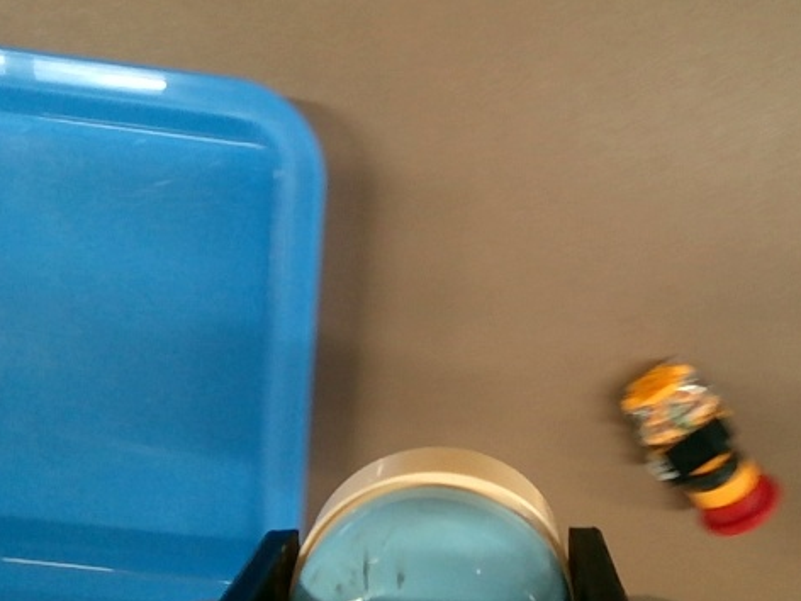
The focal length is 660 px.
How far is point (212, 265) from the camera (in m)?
0.288
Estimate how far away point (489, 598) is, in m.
0.119
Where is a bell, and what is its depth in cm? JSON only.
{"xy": [421, 576], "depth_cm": 11.9}
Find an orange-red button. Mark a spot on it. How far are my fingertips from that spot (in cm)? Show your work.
Where the fingertips would meet: pixel (432, 554), depth: about 16.4 cm
Orange-red button: pixel (696, 450), depth: about 28.3 cm
Forward = object depth - fingertip depth = 28.3 - 16.4 = 11.9 cm
Right of the fingertips: about 10.6 cm
Down from the fingertips: about -0.1 cm
Total distance = sqrt(forward^2 + right^2 + down^2) = sqrt(11.9^2 + 10.6^2 + (-0.1)^2) = 15.9 cm
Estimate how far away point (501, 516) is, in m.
0.129
